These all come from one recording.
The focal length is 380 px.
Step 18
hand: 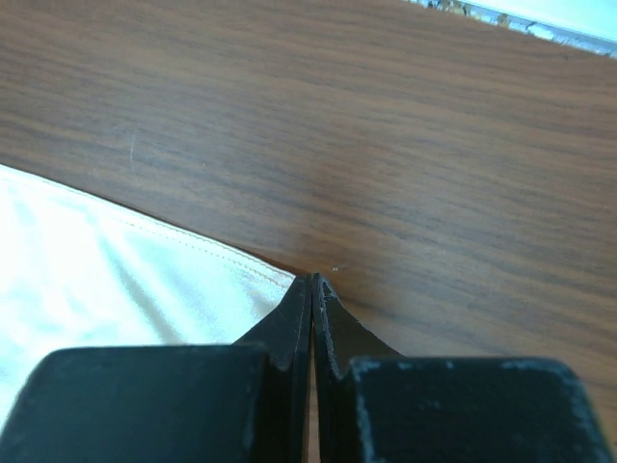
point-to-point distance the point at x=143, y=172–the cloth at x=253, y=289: 7.3 cm
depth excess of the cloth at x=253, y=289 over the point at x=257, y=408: 13.0 cm
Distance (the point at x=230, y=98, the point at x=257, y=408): 15.5 cm
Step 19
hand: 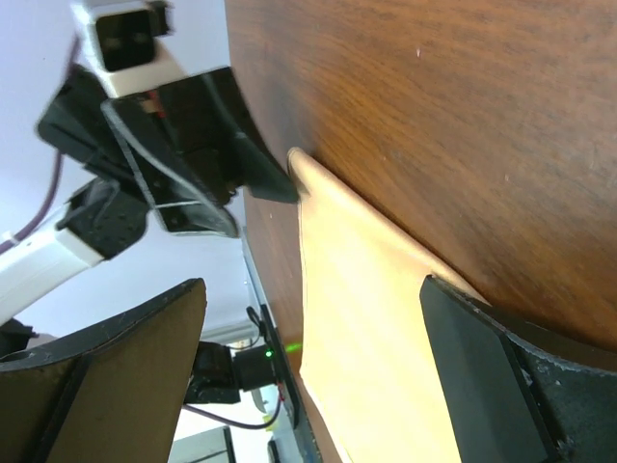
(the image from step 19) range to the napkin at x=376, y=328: 20.9 cm
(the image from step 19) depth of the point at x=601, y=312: 8.7 cm
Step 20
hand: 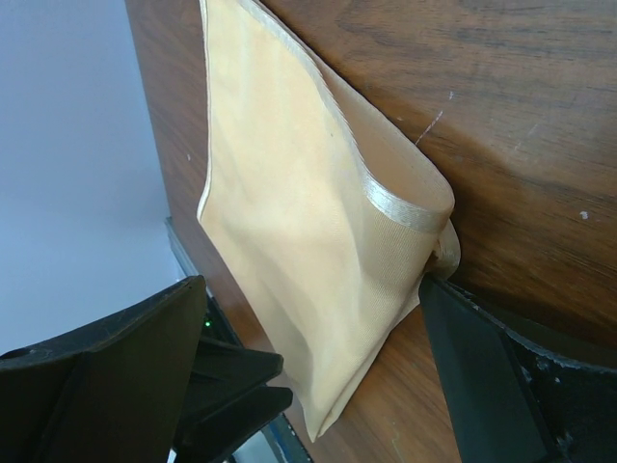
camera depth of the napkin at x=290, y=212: 23.7 cm
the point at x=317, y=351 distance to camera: 25.2 cm
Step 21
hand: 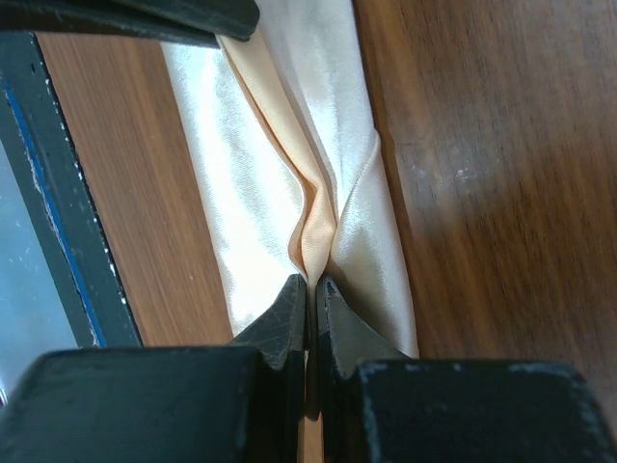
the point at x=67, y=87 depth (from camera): 23.9 cm
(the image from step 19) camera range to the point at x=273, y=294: 57.3 cm
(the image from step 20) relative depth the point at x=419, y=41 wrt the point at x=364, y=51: -2.3 cm
